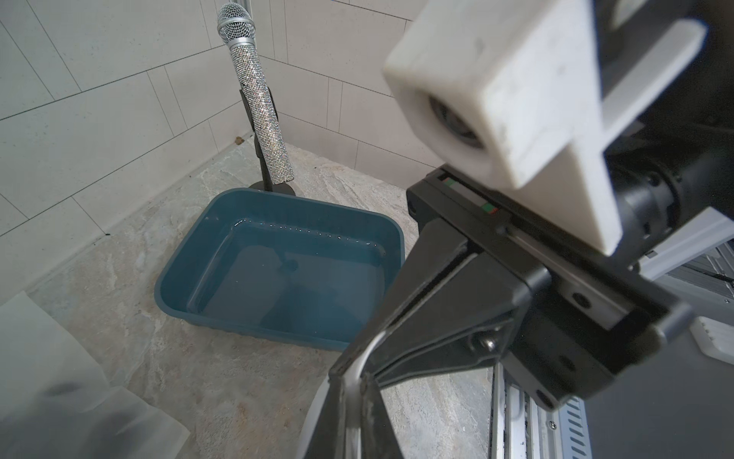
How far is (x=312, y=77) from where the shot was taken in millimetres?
629

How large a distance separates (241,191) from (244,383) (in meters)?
0.302

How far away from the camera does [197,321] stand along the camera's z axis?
345mm

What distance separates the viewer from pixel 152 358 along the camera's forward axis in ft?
1.151

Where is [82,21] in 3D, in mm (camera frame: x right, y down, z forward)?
(-382, -288, 359)

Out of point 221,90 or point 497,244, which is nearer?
point 497,244

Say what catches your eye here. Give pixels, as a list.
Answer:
- black stand (277, 188)

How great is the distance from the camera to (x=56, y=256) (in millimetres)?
418

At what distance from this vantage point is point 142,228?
47.6 centimetres

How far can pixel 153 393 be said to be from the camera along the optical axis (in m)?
0.327

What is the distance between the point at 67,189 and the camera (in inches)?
16.21

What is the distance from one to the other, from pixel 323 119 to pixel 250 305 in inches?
19.32

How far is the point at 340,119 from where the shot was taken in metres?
0.668

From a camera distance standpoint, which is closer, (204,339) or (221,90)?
(204,339)

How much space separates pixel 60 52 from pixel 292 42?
0.401m

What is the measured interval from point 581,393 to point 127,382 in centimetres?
46.3

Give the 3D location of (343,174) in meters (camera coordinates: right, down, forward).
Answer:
(-0.033, -0.155, 0.652)

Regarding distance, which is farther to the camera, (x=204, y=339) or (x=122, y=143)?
(x=122, y=143)
